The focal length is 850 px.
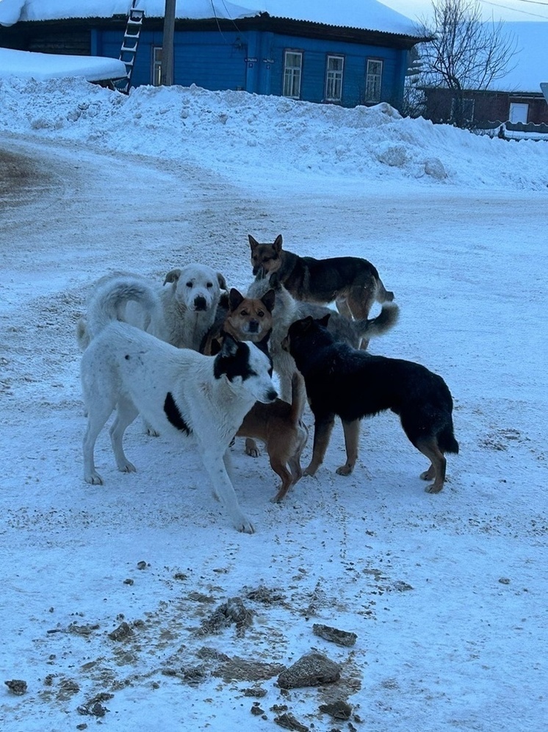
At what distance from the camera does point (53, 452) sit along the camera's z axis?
19.4ft

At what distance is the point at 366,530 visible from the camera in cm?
497

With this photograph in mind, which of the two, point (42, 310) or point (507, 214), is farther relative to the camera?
point (507, 214)

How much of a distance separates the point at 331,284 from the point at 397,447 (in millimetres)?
2905

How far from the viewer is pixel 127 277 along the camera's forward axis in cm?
634

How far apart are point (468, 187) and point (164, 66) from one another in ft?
39.2

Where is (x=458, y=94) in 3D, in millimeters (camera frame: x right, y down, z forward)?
(8396, -12335, 38469)

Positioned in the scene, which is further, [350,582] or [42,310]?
[42,310]

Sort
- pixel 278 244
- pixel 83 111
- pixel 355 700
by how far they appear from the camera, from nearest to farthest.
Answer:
pixel 355 700 → pixel 278 244 → pixel 83 111

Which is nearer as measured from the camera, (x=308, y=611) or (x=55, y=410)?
(x=308, y=611)

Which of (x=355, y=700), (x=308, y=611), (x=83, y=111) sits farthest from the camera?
(x=83, y=111)

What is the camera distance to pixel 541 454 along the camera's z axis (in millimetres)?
6234

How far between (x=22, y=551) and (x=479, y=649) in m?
2.37

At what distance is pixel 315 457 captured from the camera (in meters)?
5.81

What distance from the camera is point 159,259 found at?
11578 millimetres

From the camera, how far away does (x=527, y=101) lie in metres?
49.6

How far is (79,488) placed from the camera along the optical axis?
5379mm

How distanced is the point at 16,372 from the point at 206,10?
29568 millimetres

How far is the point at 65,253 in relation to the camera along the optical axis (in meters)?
11.8

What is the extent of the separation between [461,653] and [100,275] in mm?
7922

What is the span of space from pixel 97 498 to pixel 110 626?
151 centimetres

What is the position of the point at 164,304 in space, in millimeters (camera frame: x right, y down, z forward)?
(-856, -481, 6645)

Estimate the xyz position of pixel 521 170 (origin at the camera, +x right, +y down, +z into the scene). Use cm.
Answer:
(683, -539, 2338)
